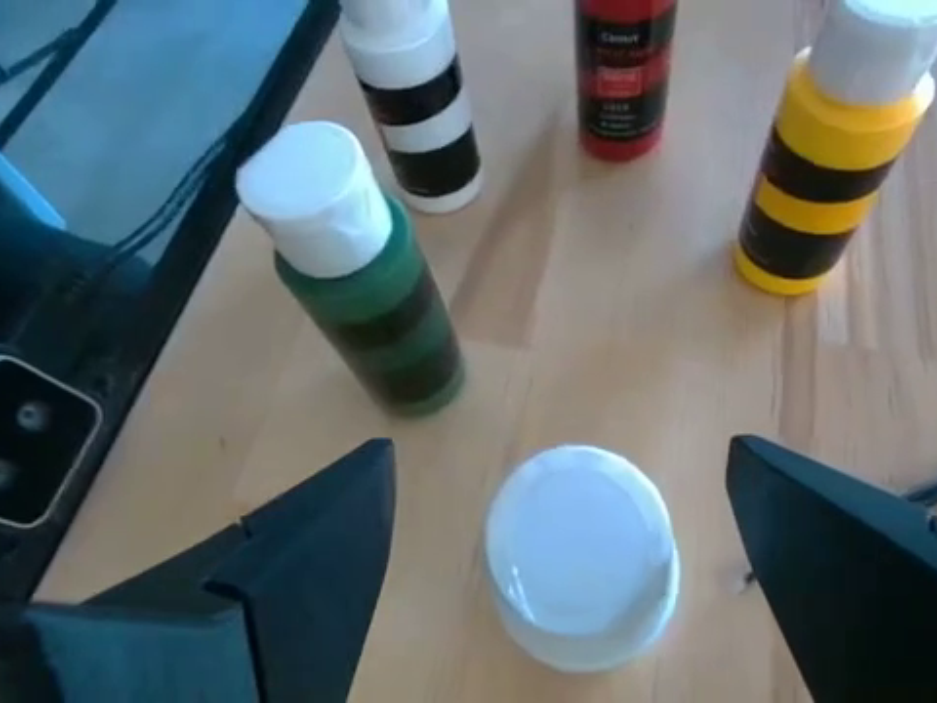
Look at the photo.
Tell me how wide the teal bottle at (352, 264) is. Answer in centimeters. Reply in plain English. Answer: Around 3.0 centimetres, I'd say.
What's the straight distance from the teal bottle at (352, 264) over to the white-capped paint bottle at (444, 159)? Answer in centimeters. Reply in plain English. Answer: Looks like 9.6 centimetres.
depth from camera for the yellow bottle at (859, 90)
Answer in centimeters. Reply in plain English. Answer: Looks like 14.4 centimetres.
